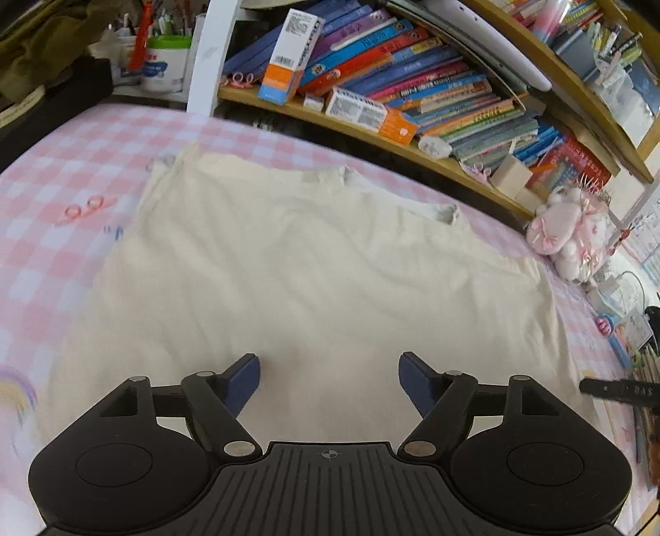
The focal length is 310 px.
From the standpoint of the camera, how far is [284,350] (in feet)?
0.632

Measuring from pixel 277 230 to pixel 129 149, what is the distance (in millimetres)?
207

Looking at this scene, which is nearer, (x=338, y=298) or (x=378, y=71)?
(x=338, y=298)

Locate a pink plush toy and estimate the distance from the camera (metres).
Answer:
(571, 231), 0.433 metres

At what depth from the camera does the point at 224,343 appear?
0.180 meters

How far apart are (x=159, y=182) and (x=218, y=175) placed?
6.3 centimetres

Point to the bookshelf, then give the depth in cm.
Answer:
(371, 136), 42.3 cm

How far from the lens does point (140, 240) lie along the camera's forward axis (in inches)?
7.96

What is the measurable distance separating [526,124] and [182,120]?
0.588 meters

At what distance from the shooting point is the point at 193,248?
0.218m

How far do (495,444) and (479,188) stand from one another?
0.524m

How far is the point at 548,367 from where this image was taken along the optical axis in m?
0.285

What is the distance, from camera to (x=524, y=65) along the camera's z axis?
285mm

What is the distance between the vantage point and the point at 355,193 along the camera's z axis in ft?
1.082

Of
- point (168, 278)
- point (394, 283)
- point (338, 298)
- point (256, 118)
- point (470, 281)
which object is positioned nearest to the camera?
point (168, 278)

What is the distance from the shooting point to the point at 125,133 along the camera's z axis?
28.4cm

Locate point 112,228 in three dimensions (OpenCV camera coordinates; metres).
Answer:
(-0.175, -0.045, 0.199)

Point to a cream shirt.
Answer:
[313, 264]

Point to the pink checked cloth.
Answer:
(62, 173)

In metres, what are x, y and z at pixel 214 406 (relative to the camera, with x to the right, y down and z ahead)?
(-0.033, 0.034, 0.077)

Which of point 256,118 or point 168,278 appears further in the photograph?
point 256,118
